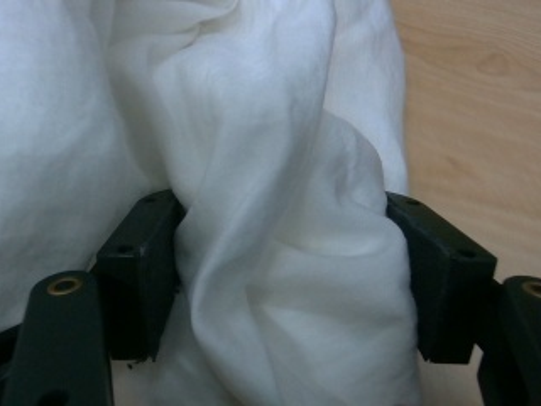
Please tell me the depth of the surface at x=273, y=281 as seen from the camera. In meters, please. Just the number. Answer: 0.078
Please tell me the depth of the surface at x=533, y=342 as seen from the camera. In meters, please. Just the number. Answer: 0.053
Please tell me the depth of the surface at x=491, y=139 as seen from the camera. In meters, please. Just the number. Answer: 0.146
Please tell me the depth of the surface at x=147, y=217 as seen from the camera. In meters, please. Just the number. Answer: 0.076
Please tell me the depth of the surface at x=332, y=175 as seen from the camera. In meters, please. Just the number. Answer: 0.086
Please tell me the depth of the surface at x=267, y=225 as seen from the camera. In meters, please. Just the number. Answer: 0.079
